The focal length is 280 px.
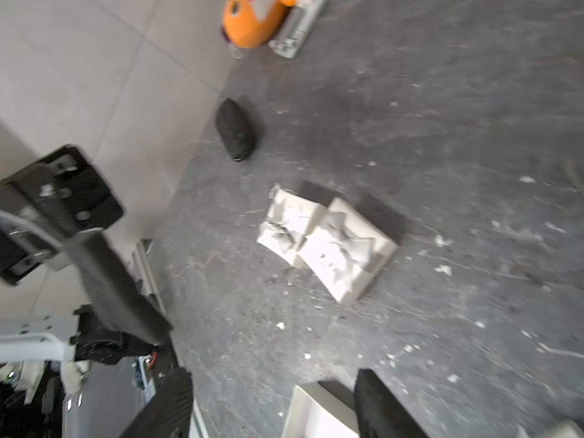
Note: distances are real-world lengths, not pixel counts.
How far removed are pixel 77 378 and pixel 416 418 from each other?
949 mm

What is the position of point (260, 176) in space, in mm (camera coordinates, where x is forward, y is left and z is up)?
(462, 54, 65)

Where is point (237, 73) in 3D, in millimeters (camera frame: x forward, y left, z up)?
(622, 125, 305)

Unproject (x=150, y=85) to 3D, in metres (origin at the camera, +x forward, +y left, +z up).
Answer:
(0.645, 0.339, 0.296)

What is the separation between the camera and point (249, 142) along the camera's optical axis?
1.576 ft

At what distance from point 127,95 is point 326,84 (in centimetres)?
48.9

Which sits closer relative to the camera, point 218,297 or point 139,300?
point 139,300

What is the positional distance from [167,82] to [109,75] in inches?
4.87

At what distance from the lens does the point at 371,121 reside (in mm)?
343

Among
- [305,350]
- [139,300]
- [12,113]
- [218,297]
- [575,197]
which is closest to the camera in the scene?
[139,300]

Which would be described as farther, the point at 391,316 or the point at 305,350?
the point at 305,350

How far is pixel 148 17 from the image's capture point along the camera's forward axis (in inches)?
23.44

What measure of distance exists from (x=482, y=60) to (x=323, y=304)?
27.8 centimetres

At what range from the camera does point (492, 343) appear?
0.707ft

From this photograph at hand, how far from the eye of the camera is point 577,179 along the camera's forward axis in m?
0.210

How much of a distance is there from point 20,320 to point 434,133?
616 millimetres

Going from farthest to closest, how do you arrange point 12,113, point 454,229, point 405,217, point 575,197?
point 12,113, point 405,217, point 454,229, point 575,197

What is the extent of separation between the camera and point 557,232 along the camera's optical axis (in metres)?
0.209

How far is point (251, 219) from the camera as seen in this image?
0.449 meters

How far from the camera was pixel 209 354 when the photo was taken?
42.9 centimetres

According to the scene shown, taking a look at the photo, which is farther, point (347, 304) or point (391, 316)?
point (347, 304)

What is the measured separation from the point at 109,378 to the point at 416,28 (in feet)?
2.889

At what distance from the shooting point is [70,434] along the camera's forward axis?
73.2cm
